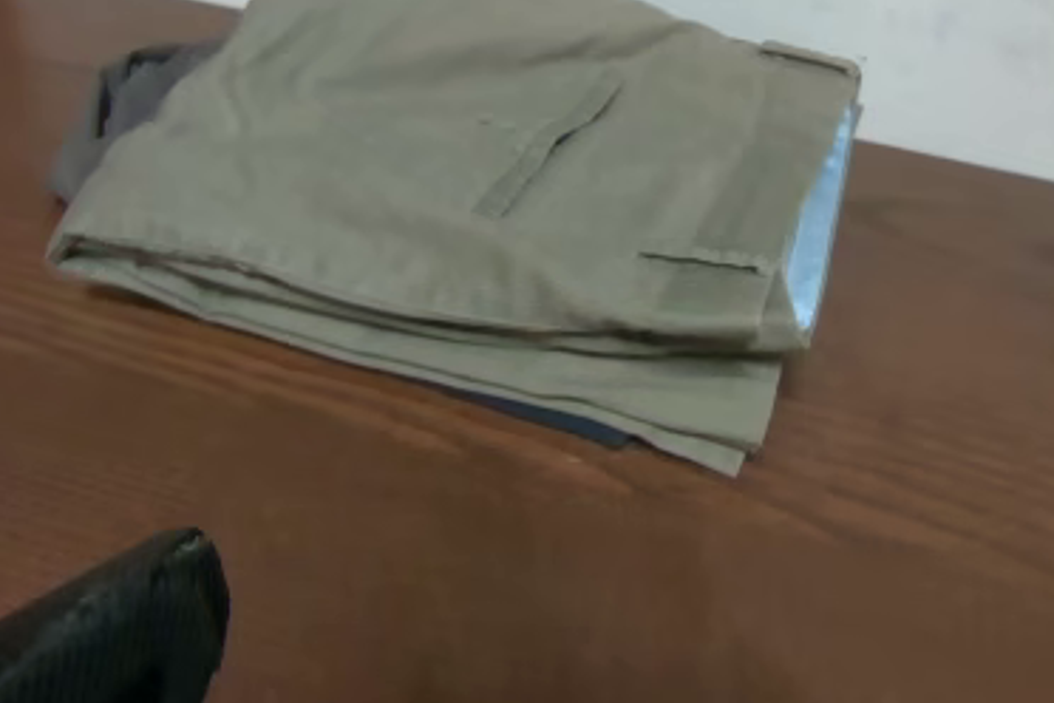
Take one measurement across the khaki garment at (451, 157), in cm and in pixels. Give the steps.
True span ~ 26.0 cm
Endpoints: (184, 80), (783, 253)
Apparent span = sqrt((783 - 184)**2 + (253 - 80)**2) = 623 px
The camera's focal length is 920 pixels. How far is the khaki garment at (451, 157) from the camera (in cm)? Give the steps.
Distance from the camera = focal length * true span / apparent span = 920 * 26.0 / 623 = 38.4 cm
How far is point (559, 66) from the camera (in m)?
0.443
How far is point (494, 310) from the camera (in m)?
0.326
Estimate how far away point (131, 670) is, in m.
0.079
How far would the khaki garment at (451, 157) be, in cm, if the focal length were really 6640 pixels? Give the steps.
Distance from the camera = focal length * true span / apparent span = 6640 * 26.0 / 623 = 277.1 cm
